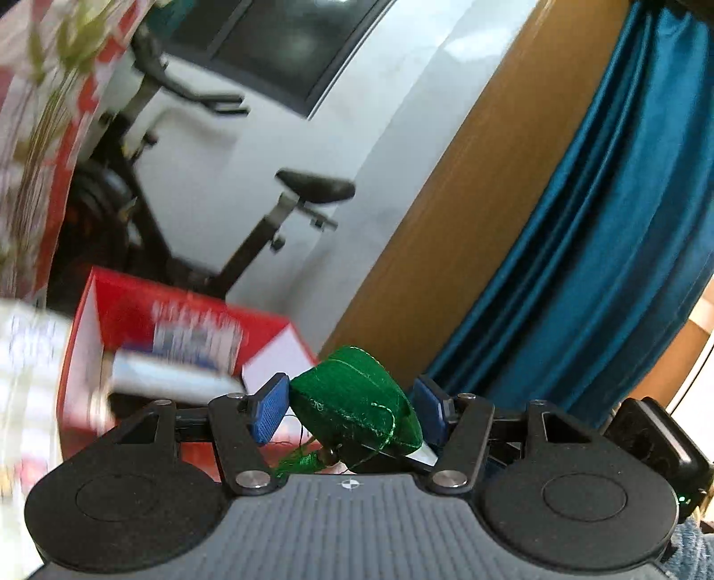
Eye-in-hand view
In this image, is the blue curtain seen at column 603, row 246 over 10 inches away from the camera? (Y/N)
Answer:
Y
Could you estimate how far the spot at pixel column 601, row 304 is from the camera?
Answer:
24.2 inches.
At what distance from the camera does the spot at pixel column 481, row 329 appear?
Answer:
I'd say 36.3 inches.
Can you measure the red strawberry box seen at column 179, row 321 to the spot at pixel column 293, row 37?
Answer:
I'd say 51.2 inches.
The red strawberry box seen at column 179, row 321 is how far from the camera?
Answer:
It's about 16.1 inches away.
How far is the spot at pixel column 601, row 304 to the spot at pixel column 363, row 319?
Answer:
Around 23.4 inches.
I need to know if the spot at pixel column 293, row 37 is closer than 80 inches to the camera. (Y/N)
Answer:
Y
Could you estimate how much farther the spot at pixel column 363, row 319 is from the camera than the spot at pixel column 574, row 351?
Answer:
7.7 inches more distance.
